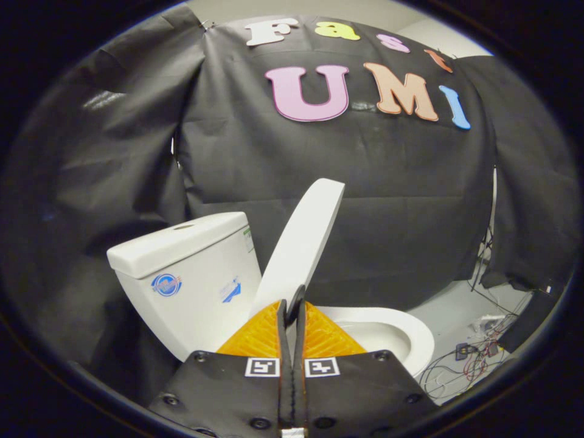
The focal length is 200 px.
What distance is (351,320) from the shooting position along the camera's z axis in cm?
38.3

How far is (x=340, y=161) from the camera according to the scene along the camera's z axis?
2.104 feet

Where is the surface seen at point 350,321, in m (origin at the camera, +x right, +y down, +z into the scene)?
(0.133, 0.265, 0.382)

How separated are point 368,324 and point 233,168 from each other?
677 millimetres

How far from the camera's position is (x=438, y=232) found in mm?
683

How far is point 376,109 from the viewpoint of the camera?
0.578m

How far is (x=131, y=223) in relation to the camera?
37.1 centimetres

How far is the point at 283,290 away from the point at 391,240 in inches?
26.45

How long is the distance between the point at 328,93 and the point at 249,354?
79.7 cm

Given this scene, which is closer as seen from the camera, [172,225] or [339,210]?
[172,225]

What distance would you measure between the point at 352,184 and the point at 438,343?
33.30 inches

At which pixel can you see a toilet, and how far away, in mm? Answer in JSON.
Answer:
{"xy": [193, 274], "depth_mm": 279}

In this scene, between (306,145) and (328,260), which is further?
(328,260)

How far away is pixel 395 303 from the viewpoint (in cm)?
76.3

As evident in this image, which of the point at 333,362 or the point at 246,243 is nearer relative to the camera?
the point at 333,362

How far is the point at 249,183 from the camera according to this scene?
671 mm

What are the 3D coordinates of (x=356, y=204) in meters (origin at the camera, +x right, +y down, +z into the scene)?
(0.225, -0.058, 0.667)

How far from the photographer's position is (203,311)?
0.275 meters
